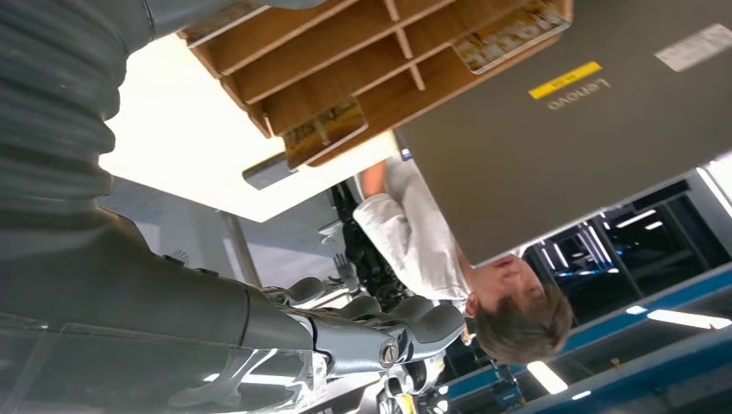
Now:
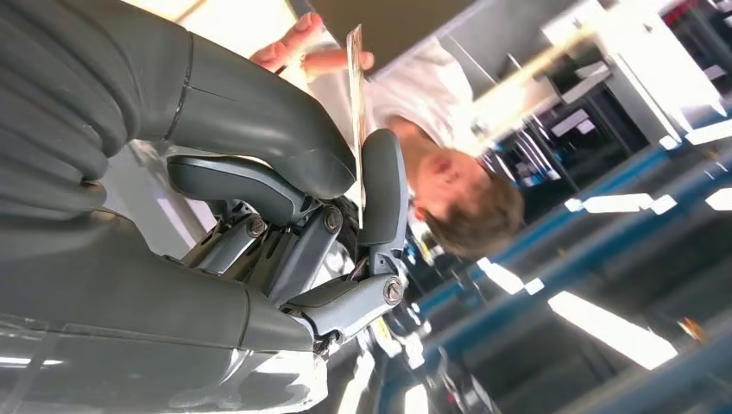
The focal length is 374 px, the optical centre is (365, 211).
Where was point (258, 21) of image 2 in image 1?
[366, 149]
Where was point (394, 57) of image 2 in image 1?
[497, 252]
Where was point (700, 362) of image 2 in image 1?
out of view
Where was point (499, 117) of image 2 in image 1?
hidden
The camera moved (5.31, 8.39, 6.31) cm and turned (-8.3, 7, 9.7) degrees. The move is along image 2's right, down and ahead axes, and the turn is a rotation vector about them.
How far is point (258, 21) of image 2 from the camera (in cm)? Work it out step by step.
Same point in image 1: (366, 149)
Lens distortion: small
Corrected for the turn = (366, 149) rotated by (8.3, -7, -9.7) degrees = (304, 96)
Disparity in y = 96 - 21 = 75 px
Pixels from centre = 96 - 211 = -115 px
Depth = (focal length * move down - pixels from centre * move ahead) / disparity = (374 * 8.39 - (-115) * 6.31) / 75 = (3137.86 - (-725.65)) / 75 = 3863.51 / 75 = 51.5 cm
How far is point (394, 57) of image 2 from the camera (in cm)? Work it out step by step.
Same point in image 1: (497, 252)
Lens distortion: small
Corrected for the turn = (497, 252) rotated by (8.3, -7, -9.7) degrees = (448, 179)
Disparity in y = 179 - 57 = 122 px
Pixels from centre = 179 - 211 = -32 px
Depth = (focal length * move down - pixels from centre * move ahead) / disparity = (374 * 8.39 - (-32) * 6.31) / 122 = (3137.86 - (-201.92)) / 122 = 3339.78 / 122 = 27.4 cm
